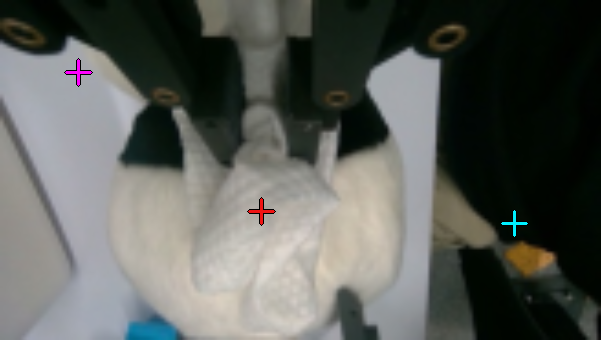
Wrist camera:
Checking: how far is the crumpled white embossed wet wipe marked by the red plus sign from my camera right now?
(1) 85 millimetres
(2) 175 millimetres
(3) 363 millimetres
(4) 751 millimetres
1
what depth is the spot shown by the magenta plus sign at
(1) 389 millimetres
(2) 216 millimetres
2
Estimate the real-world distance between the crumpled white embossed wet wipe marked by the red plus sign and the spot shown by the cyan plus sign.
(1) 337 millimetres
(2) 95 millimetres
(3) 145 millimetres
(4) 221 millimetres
1
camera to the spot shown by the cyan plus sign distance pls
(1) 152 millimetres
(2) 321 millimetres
2
